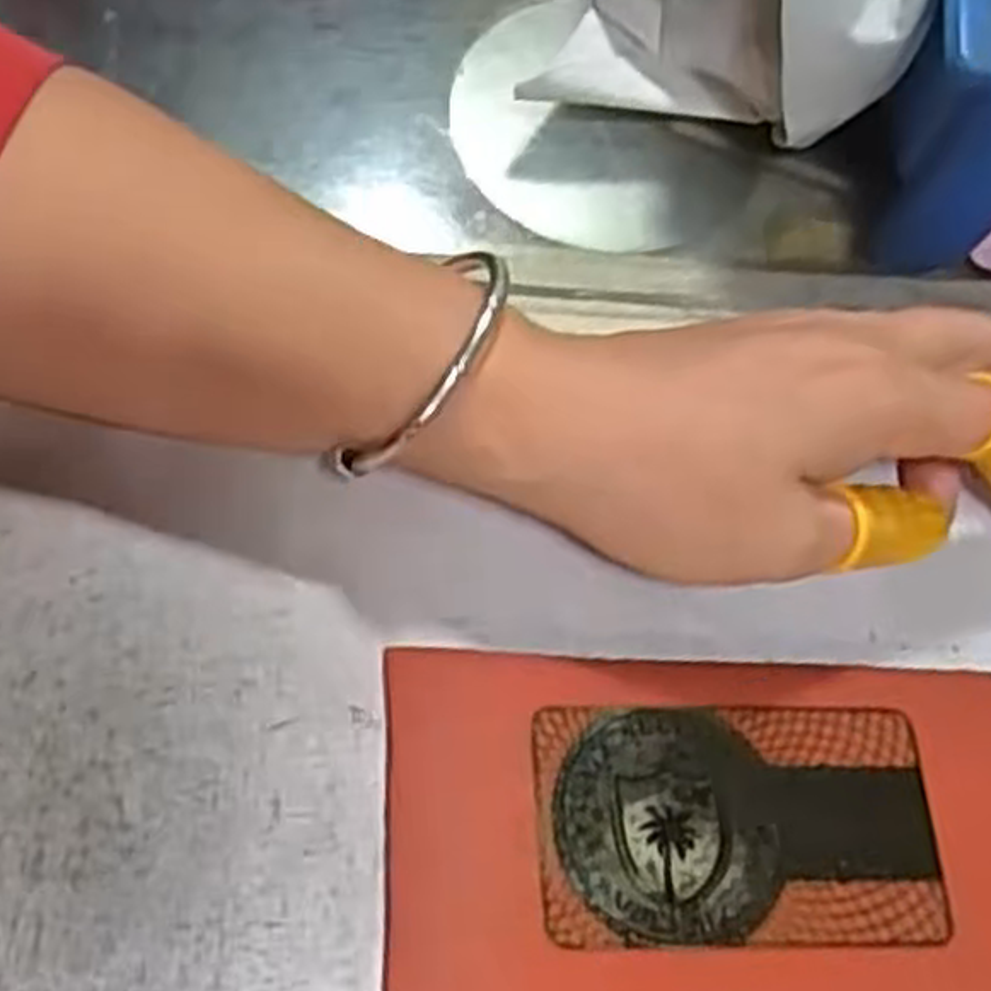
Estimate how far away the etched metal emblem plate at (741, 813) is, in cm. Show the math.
Edge pixels: (538, 829), (934, 824)
Actual size: about 8.4 cm
Apparent size = sqrt((934 - 538)^2 + (829 - 824)^2) = 396 px
Focal length: about 1250 px
Depth = focal length * actual size / apparent size = 1250 * 8.4 / 396 = 26.5 cm
